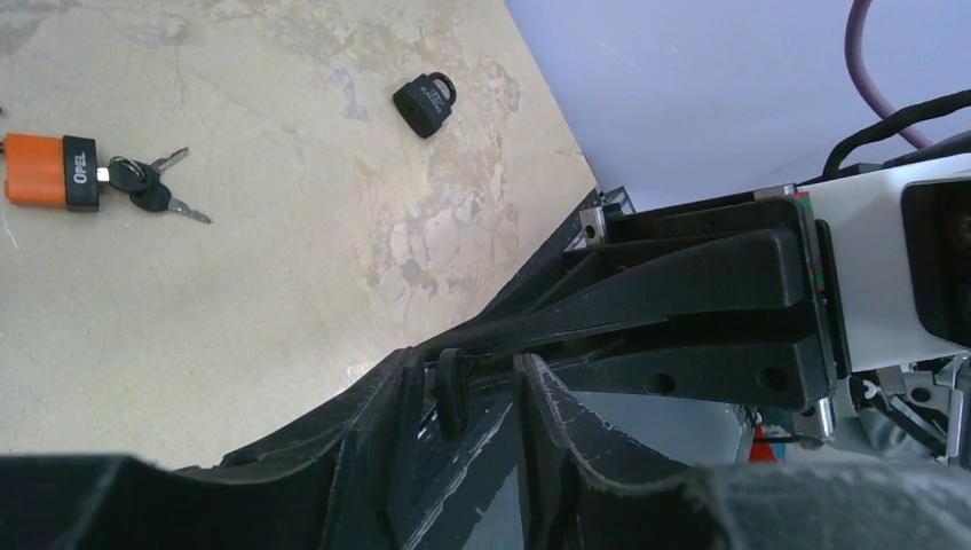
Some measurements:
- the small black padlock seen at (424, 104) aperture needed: 5cm.
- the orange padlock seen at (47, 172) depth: 29cm.
